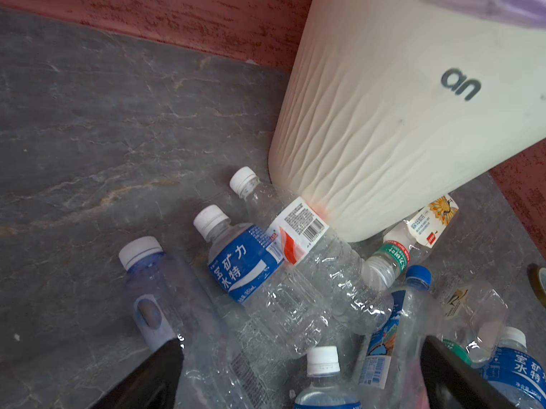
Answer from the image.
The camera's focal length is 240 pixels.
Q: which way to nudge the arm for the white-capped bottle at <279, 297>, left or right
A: Left.
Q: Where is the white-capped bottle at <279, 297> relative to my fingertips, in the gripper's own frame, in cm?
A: Left by 1.8 centimeters, down by 7.7 centimeters, forward by 10.6 centimeters.
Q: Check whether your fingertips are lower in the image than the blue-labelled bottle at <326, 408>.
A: No.
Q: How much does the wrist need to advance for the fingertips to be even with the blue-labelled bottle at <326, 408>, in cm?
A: 4.7 centimeters.
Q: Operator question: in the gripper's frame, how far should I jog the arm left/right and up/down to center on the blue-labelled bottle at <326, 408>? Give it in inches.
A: Right by 0.9 inches, down by 5.2 inches.
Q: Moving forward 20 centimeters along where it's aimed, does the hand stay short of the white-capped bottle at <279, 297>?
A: No.
